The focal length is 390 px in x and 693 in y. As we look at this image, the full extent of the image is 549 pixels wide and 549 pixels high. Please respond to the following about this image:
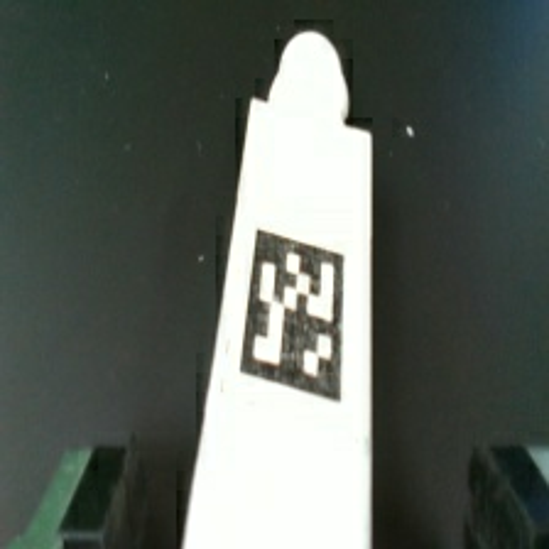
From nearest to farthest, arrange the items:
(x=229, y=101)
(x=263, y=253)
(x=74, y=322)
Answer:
(x=263, y=253) → (x=74, y=322) → (x=229, y=101)

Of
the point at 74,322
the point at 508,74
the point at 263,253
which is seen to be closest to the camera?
the point at 263,253

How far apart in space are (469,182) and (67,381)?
0.134 meters

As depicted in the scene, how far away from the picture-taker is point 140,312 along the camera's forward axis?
0.111 meters

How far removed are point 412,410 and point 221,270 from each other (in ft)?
0.196

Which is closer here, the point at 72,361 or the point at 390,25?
the point at 72,361

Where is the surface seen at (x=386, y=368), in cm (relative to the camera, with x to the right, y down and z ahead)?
(3.1, 1.6, 11.2)

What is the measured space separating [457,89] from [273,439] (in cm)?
12.5

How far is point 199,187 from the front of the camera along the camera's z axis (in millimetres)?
127

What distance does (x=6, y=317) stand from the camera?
10.6cm

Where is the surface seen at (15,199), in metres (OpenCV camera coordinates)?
(-0.080, -0.012, 0.119)

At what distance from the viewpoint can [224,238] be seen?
12.1 cm

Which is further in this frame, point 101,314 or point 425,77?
point 425,77

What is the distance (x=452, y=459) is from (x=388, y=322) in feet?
0.089

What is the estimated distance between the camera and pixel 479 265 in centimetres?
12.8

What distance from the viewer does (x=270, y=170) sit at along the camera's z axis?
93 millimetres

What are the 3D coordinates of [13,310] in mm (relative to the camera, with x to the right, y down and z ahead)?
(-73, 6, 107)

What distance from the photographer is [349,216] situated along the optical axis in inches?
3.55

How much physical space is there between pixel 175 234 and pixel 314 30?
78 millimetres

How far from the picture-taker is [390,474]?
0.102 metres

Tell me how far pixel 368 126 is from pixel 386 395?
6.1cm

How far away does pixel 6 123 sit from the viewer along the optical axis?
5.04 inches

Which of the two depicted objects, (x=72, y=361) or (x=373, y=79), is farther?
(x=373, y=79)
